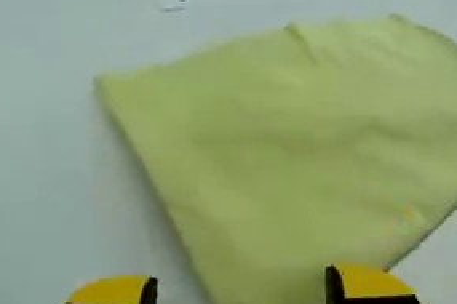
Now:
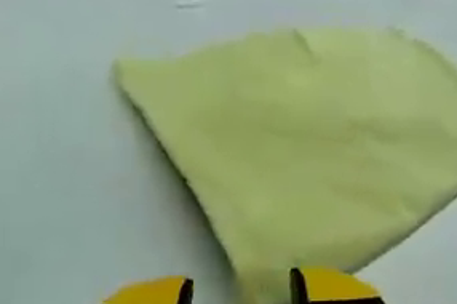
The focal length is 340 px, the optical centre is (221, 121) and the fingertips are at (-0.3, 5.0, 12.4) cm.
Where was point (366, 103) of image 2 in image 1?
[369, 98]
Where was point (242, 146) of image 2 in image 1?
[232, 159]
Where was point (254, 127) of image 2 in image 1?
[246, 136]
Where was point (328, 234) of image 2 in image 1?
[331, 249]
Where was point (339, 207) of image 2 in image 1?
[340, 219]
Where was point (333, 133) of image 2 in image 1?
[333, 136]
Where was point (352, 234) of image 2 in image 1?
[357, 247]
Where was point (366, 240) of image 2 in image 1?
[373, 253]
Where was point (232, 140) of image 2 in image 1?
[221, 152]
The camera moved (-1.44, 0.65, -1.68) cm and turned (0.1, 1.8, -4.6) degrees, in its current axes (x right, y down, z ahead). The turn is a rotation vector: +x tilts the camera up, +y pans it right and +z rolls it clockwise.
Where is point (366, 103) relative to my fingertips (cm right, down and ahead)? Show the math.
Match in image 1: (369, 98)
Lens distortion: too large to triangulate
Depth by eye ≈ 25.9 cm
Right of the camera ≈ 11.8 cm
Down from the camera ≈ -1.5 cm
Offset = (right, down, depth) - fingertips = (11.8, -1.5, 25.9) - (-0.3, 5.0, 12.4) = (12.1, -6.5, 13.5) cm
Is that point where the fingertips would close? no
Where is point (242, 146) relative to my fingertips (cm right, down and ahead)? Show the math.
Match in image 1: (232, 159)
Lens distortion: small
Without the rotation = (232, 159) rotated by (-0.1, -1.8, 4.6) degrees = (218, 160)
Disparity in x = 218 - 242 = -24 px
Pixels from centre = 218 - 221 = -3 px
Depth = (focal length × move right - pixels from centre × move ahead) / disparity = (340 × (-1.44) - (-3) × (-1.68)) / (-24) = (-489.6 - 5.04) / (-24) = -494.64 / (-24) = 20.6 cm
Right of the camera = (x - centre x) × depth / focal length = (242 - 221) × 20.6 / 340 = 1.3 cm
Down from the camera = (y - centre y) × depth / focal length = (146 - 121) × 20.6 / 340 = 1.5 cm
Offset = (right, down, depth) - fingertips = (1.3, 1.5, 20.6) - (-0.3, 5.0, 12.4) = (1.6, -3.5, 8.2) cm
Is that point where the fingertips would close? no
